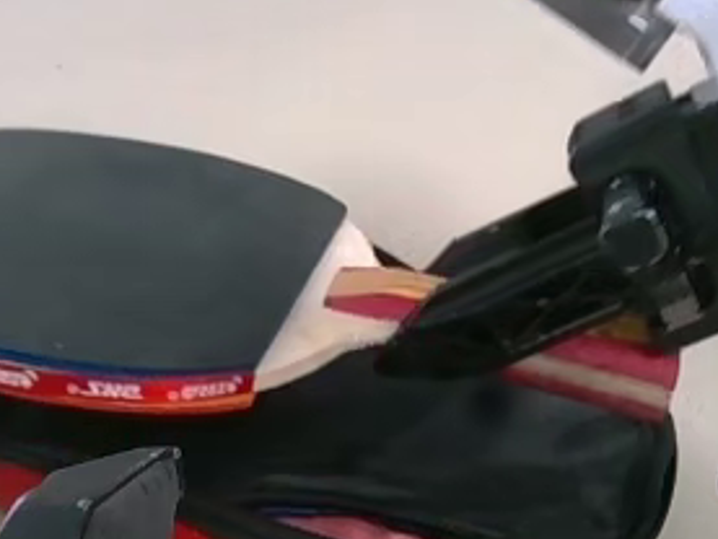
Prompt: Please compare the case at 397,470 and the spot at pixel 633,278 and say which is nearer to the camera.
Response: the spot at pixel 633,278

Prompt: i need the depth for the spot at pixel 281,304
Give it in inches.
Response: 11.1 in

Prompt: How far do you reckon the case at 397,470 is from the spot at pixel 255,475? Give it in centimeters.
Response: 4.1 cm

